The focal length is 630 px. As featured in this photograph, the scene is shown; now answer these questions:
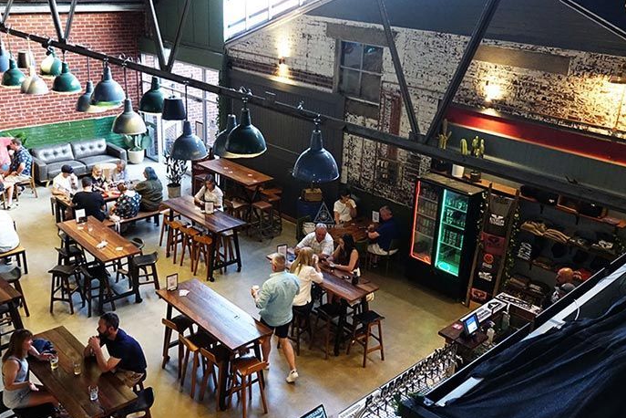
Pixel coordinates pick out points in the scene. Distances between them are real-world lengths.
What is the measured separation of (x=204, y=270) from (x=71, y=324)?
2.16 m

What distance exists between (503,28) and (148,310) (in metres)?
5.77

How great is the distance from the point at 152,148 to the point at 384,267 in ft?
23.2

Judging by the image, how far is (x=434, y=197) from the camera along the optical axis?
347 inches

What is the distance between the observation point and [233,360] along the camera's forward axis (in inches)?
250

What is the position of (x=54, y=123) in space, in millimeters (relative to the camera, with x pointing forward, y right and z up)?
(13284, -5428, 1787)

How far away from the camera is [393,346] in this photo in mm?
7745

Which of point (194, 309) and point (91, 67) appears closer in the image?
point (194, 309)

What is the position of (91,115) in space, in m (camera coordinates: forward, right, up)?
(13.74, -4.81, 2.03)

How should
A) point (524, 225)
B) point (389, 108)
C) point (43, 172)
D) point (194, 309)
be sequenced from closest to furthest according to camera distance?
point (194, 309) < point (524, 225) < point (389, 108) < point (43, 172)

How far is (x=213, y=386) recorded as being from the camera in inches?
270

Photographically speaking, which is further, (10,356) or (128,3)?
(128,3)

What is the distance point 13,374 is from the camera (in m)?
5.26

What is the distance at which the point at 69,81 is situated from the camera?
26.1 ft

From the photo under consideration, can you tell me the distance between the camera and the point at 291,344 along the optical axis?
7.47 metres

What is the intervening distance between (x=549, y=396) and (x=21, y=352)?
4.39 meters

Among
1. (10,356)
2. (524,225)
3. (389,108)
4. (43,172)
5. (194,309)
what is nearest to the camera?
(10,356)

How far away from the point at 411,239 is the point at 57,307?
495 centimetres

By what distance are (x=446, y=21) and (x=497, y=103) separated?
1304 millimetres

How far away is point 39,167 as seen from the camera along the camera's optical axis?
492 inches

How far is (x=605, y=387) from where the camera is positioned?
2837 mm

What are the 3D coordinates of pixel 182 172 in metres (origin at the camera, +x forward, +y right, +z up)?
(13.28, -2.74, 0.78)

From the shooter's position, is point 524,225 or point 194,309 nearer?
point 194,309
